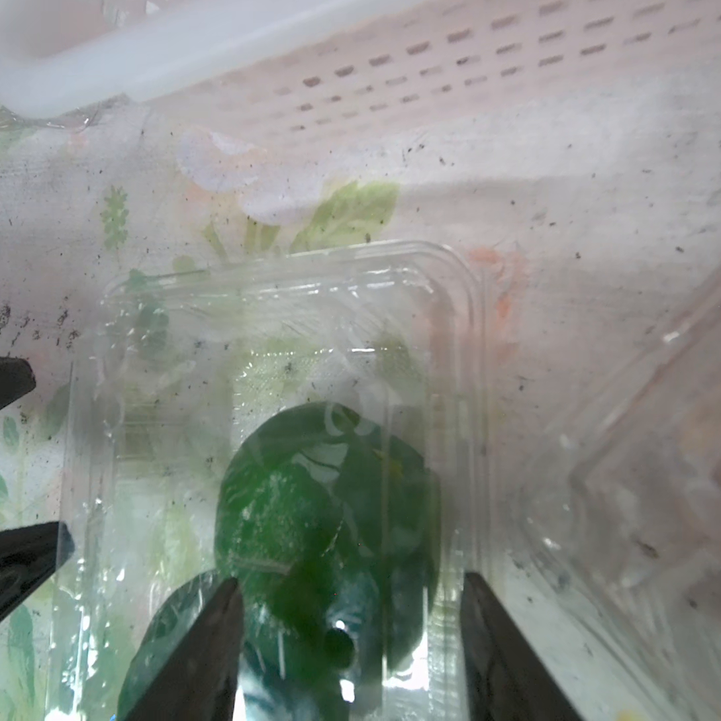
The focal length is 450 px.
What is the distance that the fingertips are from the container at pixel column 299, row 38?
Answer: Around 108 millimetres
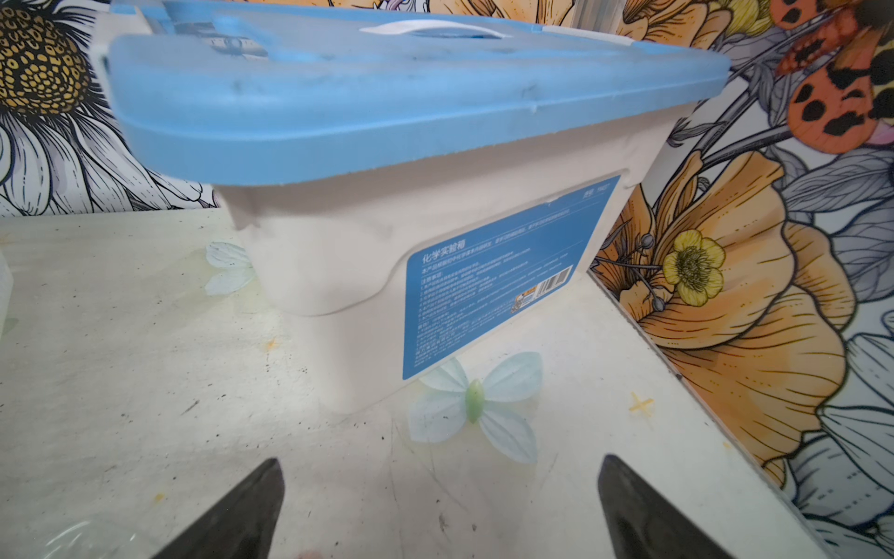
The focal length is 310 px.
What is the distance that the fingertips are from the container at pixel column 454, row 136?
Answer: Around 94 millimetres
